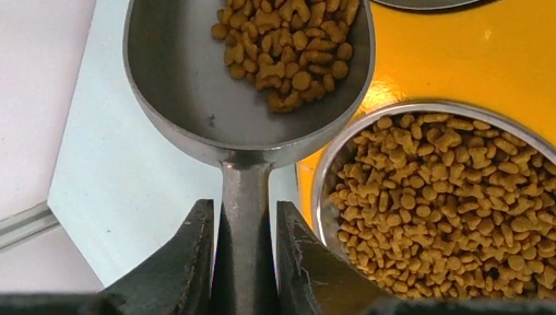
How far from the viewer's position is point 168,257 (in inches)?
3.71

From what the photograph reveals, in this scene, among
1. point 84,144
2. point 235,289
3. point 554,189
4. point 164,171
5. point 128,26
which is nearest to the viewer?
point 235,289

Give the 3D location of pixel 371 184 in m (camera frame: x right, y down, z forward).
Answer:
(0.046, 0.013, 0.234)

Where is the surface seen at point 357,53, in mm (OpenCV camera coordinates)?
(26, -34, 154)

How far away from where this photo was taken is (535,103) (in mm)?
179

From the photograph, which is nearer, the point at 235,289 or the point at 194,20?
the point at 235,289

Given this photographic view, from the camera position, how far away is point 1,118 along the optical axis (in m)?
0.435

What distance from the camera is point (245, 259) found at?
11.0 centimetres

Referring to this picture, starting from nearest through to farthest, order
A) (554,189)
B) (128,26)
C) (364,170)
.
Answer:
(128,26) < (554,189) < (364,170)

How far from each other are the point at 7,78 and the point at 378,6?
0.345 meters

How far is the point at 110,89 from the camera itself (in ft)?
1.408

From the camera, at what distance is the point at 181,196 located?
1.367 feet

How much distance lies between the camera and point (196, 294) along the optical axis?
7.5 cm

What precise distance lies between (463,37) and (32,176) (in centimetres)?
52.0

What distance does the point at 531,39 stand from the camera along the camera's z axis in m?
0.173

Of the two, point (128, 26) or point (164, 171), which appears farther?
point (164, 171)

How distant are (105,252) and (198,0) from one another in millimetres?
448

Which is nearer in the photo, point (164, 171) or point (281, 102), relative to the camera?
point (281, 102)

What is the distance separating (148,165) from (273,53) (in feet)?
0.978

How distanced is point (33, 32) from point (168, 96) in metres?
0.300

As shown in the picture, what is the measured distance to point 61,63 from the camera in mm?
434

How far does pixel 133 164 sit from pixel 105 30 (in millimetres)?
127

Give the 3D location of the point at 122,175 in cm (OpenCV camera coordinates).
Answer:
(-15.6, 1.8, 46.5)
